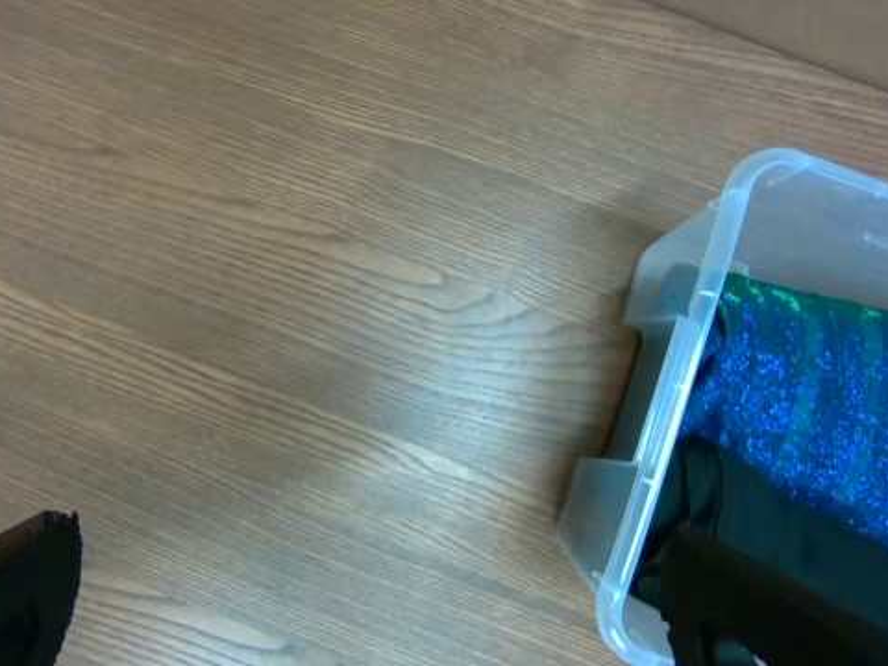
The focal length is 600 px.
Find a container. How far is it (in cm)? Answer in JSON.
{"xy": [811, 228], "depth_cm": 35.6}
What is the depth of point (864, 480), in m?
0.38
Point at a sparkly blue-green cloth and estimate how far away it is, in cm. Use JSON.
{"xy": [822, 396], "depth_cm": 37.7}
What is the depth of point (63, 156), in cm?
44.4
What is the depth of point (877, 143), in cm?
45.1
